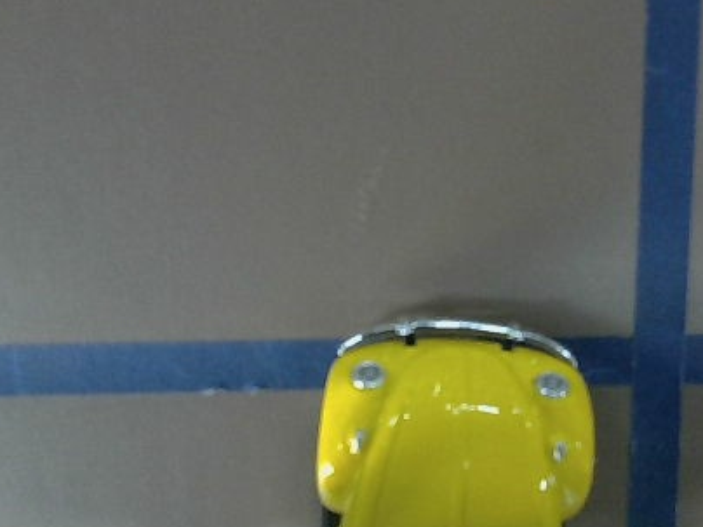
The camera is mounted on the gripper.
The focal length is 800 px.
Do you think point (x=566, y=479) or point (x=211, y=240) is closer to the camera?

point (x=566, y=479)

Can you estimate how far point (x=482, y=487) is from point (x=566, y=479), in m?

about 0.016 metres

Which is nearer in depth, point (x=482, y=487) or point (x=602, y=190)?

point (x=482, y=487)

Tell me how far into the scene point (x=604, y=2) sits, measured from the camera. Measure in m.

about 0.147 metres

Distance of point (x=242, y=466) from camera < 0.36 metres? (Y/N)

Y

